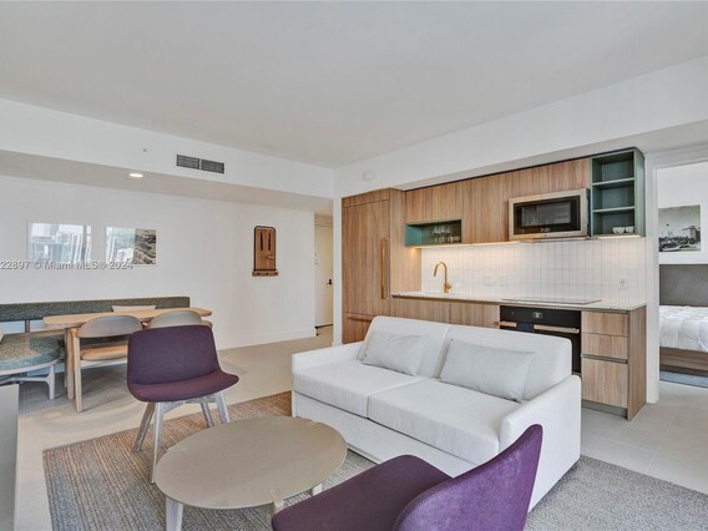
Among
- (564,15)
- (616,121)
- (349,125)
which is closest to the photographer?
(564,15)

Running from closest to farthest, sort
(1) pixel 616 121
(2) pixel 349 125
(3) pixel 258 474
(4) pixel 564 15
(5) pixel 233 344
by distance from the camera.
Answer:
(3) pixel 258 474 < (4) pixel 564 15 < (1) pixel 616 121 < (2) pixel 349 125 < (5) pixel 233 344

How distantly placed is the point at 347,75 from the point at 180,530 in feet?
10.1

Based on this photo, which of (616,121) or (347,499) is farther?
(616,121)

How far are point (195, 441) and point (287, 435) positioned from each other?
448mm

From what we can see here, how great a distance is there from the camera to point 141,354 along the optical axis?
2.97 meters

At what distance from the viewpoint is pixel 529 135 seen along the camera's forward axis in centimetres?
371

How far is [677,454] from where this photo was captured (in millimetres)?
2633

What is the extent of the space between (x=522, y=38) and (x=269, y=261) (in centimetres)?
531

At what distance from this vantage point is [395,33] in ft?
8.46

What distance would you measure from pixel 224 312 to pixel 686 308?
6.85 metres

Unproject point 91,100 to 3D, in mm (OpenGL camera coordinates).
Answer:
(-2324, 1468, -3664)

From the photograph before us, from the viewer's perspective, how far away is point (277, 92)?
3.46 m

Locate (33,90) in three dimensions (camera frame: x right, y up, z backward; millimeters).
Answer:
(-2690, 1472, -3487)

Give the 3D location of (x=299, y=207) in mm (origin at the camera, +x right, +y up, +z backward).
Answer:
(-919, 993, -6895)

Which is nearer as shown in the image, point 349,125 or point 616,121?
point 616,121

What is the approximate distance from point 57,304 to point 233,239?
245cm

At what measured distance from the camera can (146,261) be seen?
5.72m

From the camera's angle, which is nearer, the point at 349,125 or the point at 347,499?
the point at 347,499

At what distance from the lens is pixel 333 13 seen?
7.82 feet

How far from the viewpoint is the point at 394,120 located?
406 cm

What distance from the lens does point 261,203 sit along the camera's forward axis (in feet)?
21.7

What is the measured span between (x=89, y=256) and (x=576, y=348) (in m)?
5.72
